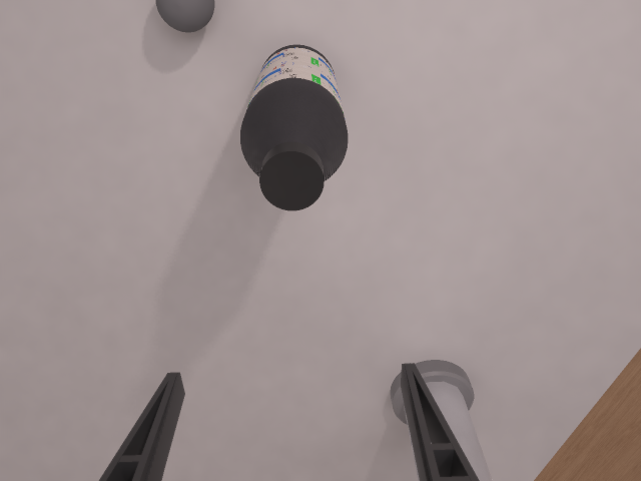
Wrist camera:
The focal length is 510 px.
Q: What's the camera depth reading for the ball near (186,13)?
Options: 340 mm | 738 mm
A: 340 mm
Q: Point (450,342) vs the bottle near (294,127): how much deeper into the scene is the first?
Options: 465 mm | 288 mm
A: 288 mm
Q: Figure out whether point (1,47) or point (570,268) is nearer the camera.
Options: point (570,268) | point (1,47)
A: point (1,47)
Q: Which has the lower depth value, point (43,142) or point (300,477)?
Options: point (300,477) | point (43,142)
A: point (43,142)
Q: What's the distance to point (387,231) from the camera position?
Options: 472 mm | 3450 mm | 1777 mm | 916 mm
A: 472 mm
